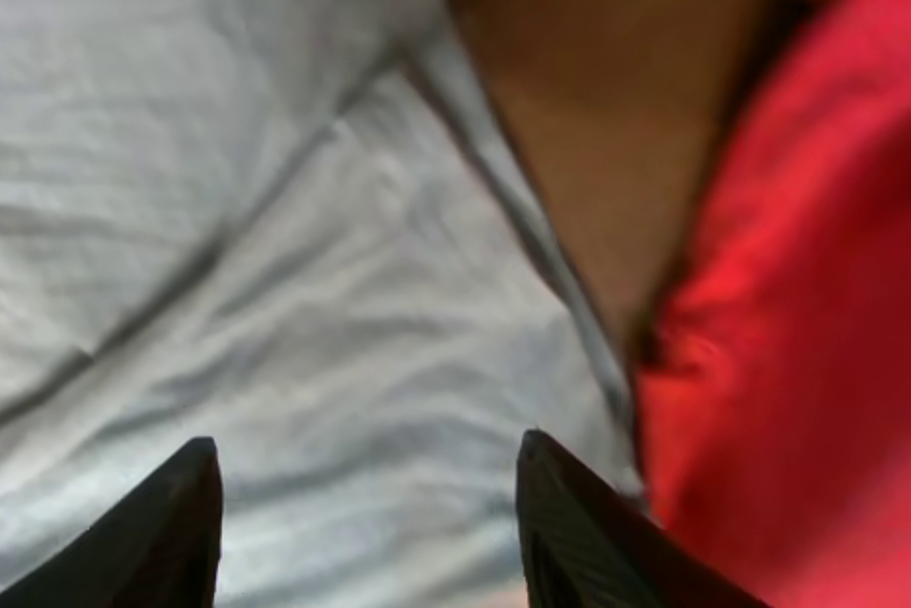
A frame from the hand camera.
Test item: indicate whether the fabric at column 818, row 390 is located left or right of the gripper.

Right

How far ahead of the fingertips is the fabric at column 818, row 390, measured along the gripper's pointing direction? Use cm.

4.8 cm

